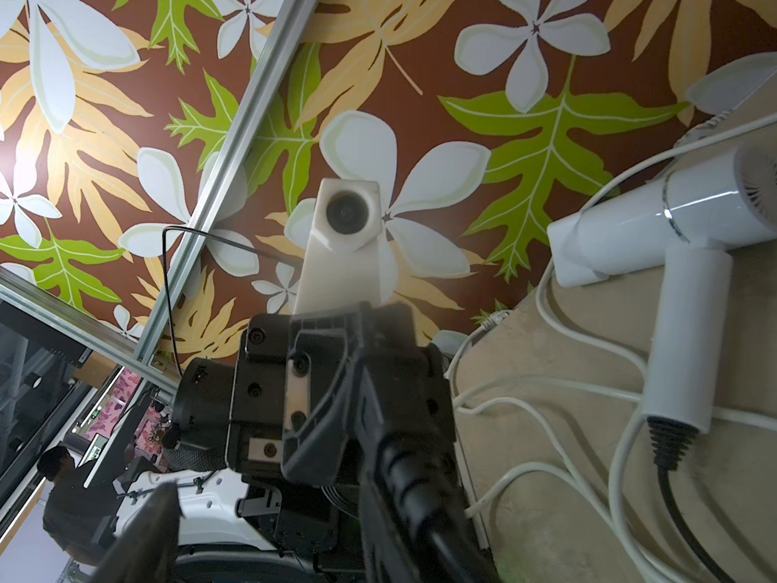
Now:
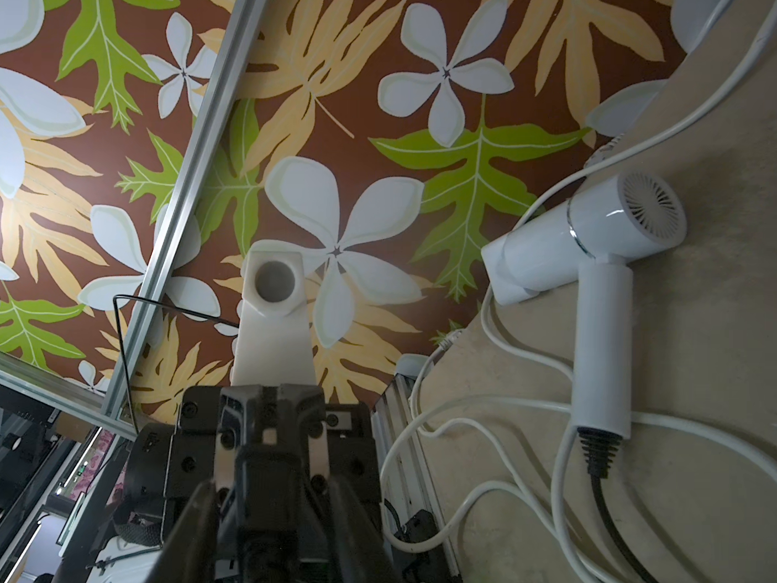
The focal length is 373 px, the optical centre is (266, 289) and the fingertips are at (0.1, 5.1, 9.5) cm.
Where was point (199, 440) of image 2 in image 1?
[266, 367]
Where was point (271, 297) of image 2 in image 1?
[342, 229]
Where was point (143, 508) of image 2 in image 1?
[189, 438]
